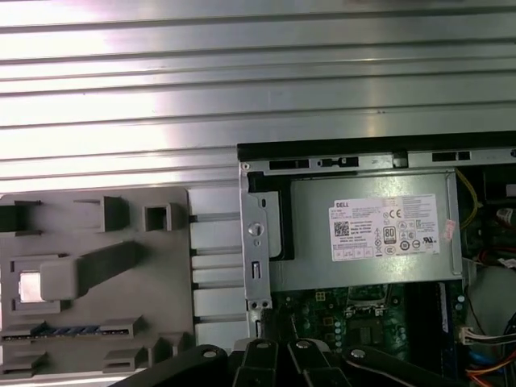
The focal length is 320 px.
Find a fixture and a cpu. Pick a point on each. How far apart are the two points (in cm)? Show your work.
Fixture: at (122, 318), depth ≈ 36.8 cm
Cpu: at (31, 287), depth ≈ 35.2 cm
Gap in the image plane ≈ 10.3 cm
Depth gap = 36.8 - 35.2 = 1.6 cm
Distance = √(gap in the image plane² + depth gap²) = √(10.3² + 1.6²) = 10.4 cm
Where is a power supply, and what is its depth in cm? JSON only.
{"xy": [368, 230], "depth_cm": 22.4}
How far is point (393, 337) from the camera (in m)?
0.362
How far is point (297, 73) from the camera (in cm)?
38.8
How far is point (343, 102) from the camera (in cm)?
38.8
